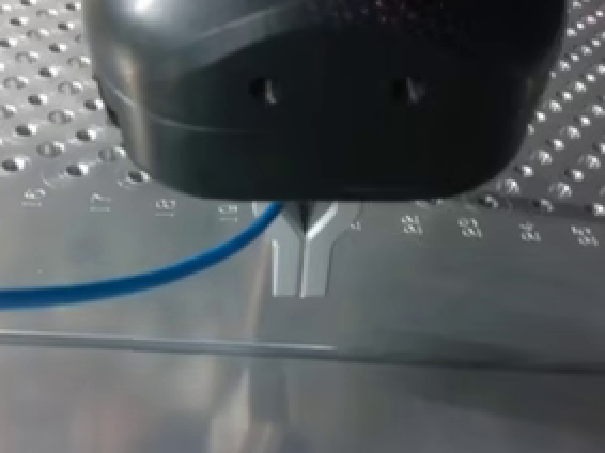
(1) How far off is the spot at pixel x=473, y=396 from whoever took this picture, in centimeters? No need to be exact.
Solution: 17 cm
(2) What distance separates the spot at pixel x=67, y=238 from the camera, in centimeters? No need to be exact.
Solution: 18 cm
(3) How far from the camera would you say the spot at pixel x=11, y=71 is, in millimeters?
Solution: 244 mm
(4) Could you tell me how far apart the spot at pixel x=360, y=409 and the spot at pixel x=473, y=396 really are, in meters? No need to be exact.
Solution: 0.03 m
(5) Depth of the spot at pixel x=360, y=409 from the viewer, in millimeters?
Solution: 158 mm
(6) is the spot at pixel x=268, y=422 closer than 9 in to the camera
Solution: Yes
